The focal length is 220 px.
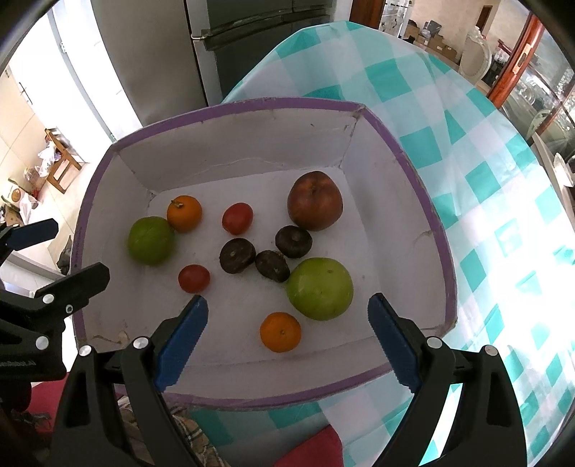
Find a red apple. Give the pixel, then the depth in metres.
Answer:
(314, 206), 0.227 metres

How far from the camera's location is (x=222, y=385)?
13.9cm

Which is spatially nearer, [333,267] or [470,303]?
[333,267]

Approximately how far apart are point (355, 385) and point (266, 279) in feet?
0.52

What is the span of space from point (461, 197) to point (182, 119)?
1.384ft

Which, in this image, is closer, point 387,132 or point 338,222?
point 387,132

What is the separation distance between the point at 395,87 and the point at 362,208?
18.2 cm

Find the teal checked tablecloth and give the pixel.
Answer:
[478,151]

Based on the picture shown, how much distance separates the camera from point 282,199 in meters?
0.28

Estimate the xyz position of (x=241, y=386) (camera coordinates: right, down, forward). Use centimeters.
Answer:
(-3.6, 11.1, 13.6)

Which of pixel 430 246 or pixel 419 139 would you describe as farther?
pixel 419 139

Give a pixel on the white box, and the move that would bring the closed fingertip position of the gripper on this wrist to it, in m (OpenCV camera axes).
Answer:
(424, 201), offset (0.120, -0.070, 0.041)

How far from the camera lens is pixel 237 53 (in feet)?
1.31

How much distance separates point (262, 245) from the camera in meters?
0.26

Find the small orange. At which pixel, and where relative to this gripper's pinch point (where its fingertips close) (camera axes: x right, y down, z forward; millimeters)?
[280, 331], offset (-9, 52, 68)

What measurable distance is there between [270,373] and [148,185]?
0.28 m

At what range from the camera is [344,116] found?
0.22 metres

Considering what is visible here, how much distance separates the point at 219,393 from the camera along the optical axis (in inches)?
4.62

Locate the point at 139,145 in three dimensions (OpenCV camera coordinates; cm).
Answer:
(-17.0, -10.6, 19.2)

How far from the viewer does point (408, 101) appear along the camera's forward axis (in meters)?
0.23

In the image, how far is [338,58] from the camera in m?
0.19
